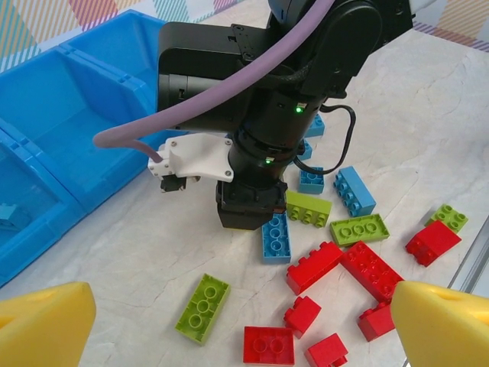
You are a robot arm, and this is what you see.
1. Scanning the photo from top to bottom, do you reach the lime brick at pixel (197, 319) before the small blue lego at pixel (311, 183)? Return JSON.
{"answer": "no"}
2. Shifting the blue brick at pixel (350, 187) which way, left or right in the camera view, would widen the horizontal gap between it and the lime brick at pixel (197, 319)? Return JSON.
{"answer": "right"}
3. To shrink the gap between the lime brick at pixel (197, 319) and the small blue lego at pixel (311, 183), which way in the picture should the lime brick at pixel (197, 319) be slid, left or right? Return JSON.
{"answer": "right"}
